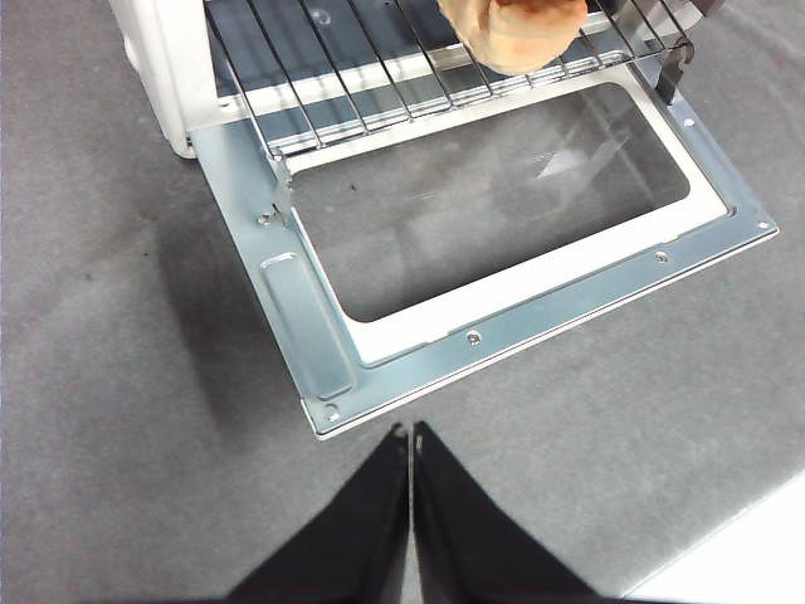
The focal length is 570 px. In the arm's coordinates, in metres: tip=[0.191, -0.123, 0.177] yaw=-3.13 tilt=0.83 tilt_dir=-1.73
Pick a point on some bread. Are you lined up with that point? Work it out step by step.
Bread: pixel (515, 27)
Spot straight below the gripper: (354, 504)
Error right in the image ≈ 0.056 m
Error up in the image ≈ 0.191 m
Image right, in the arm's axes = (cos(yaw), sin(yaw)) = (cos(-3.13), sin(-3.13)) = (-1.000, -0.012)
Image up, in the arm's axes = (-sin(yaw), cos(yaw)) = (0.012, -1.000)
Move = error right · image right + error up · image up = 0.056 · (-1.000, -0.012) + 0.191 · (0.012, -1.000) = (-0.054, -0.192) m
New position = tip + move = (0.191, -0.123) + (-0.054, -0.192) = (0.137, -0.315) m
Length of the move = √((-0.054)² + (-0.192)²) = 0.199 m
Lined up (within 0.02 m)? 0.199 ≥ 0.02, so no
